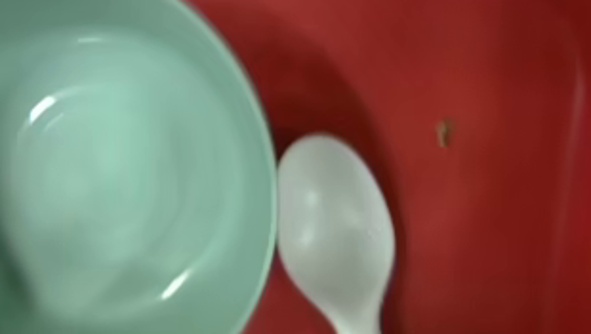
(1) Checking: how far is the spot at pixel (590, 119) from the spot at pixel (407, 104) in m? Roughly is fine.
Solution: Approx. 0.05 meters.
(2) Say the depth of the spot at pixel (14, 25). Give it in m. Roughly is fine.
Solution: Approx. 0.16 meters.
(3) please estimate depth for the spot at pixel (199, 23)
Give it in m. Roughly is fine.
Solution: Approx. 0.14 meters.
(4) 0.1 meters — is the spot at pixel (407, 104) closer than that to the camera? (yes/no)
Solution: No.
(5) If I'm looking through this camera, how far away is the spot at pixel (382, 168) in m? Roughly is fine.
Solution: Approx. 0.19 meters.
(6) How far does the spot at pixel (82, 125) lie from the point of view of this shot in m? Roughly is fine.
Solution: Approx. 0.19 meters.
